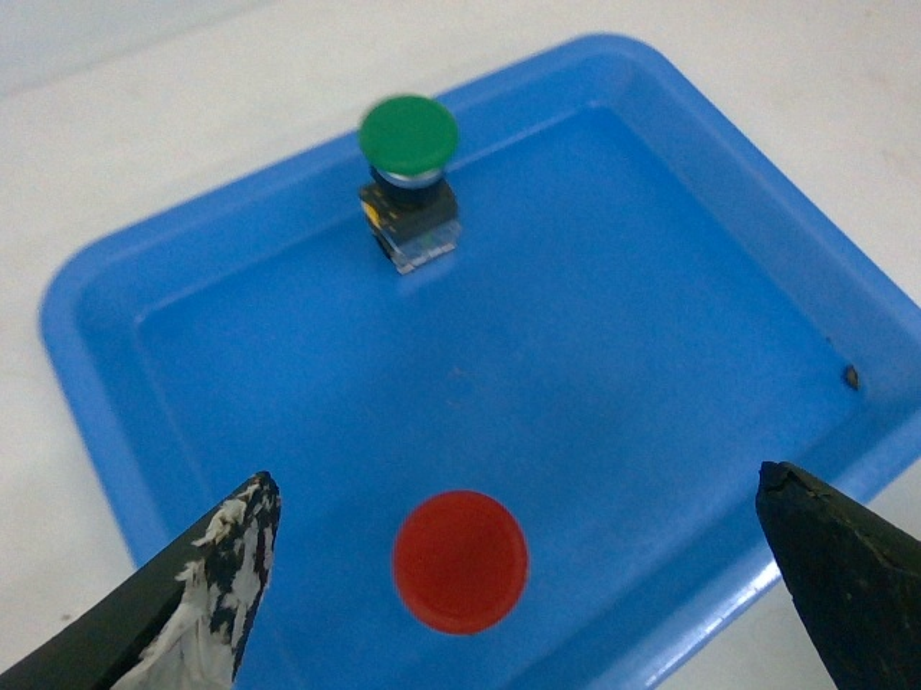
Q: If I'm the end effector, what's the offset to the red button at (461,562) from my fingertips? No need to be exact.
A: Left by 1 cm, down by 6 cm, forward by 4 cm
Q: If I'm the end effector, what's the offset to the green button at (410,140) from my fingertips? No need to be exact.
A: Left by 3 cm, up by 3 cm, forward by 15 cm
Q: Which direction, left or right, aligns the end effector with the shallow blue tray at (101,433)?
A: Left
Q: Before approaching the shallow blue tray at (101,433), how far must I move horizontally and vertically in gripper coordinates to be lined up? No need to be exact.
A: Left by 14 cm, down by 6 cm
